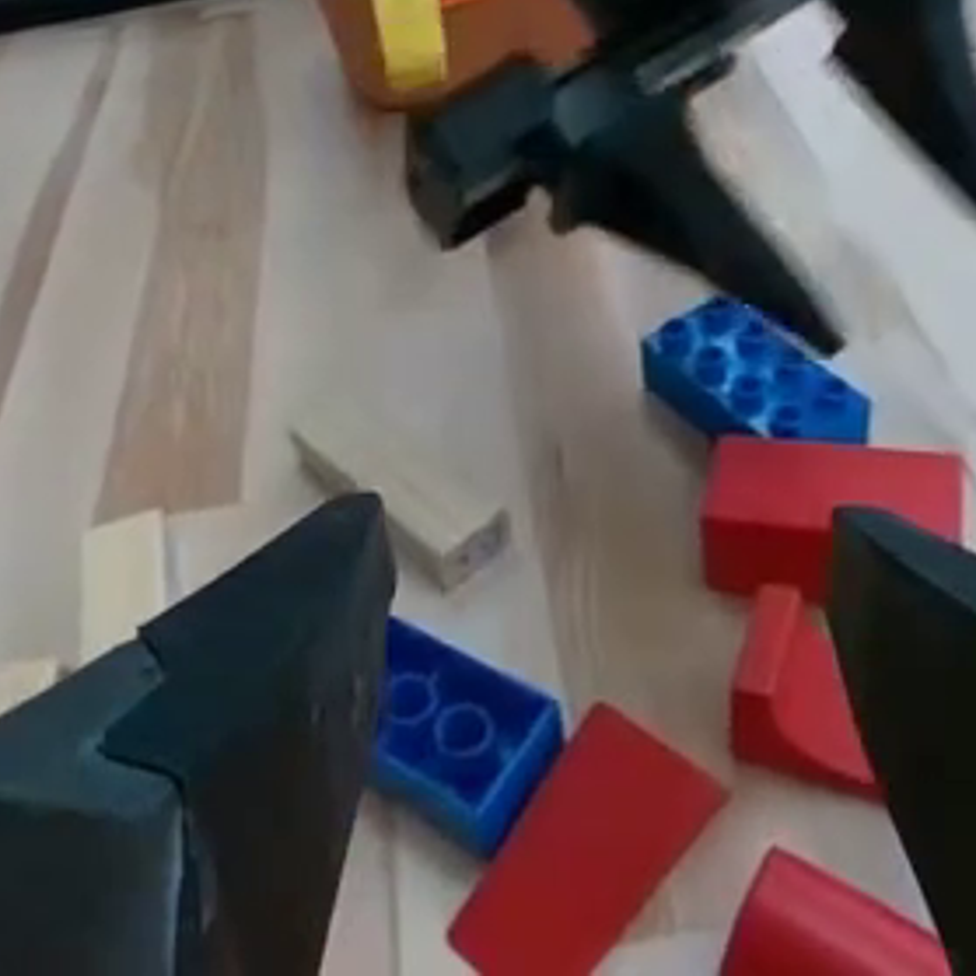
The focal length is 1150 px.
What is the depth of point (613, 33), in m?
0.278
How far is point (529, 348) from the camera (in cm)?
38.2
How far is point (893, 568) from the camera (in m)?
0.092
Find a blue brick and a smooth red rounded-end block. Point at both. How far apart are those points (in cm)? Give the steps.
Blue brick: pixel (470, 725), depth ≈ 25.9 cm
Smooth red rounded-end block: pixel (820, 928), depth ≈ 20.8 cm
Difference across the image ≈ 6.9 cm
Depth difference = 25.9 − 20.8 = 5.1 cm
Distance = √(difference across the image² + depth difference²) = √(6.9² + 5.1²) = 8.6 cm
